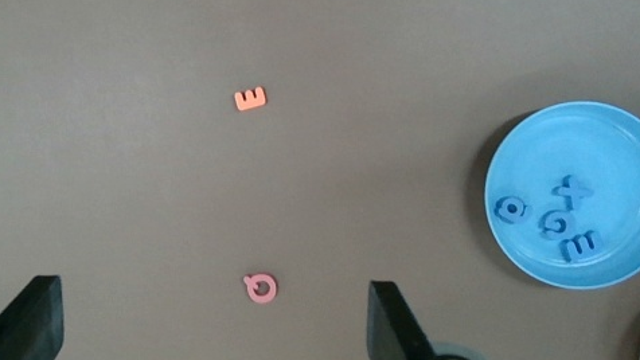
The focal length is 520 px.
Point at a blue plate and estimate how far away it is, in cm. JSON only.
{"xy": [581, 177], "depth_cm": 56.1}
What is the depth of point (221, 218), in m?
0.588
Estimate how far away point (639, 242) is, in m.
0.549
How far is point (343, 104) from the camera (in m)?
0.578
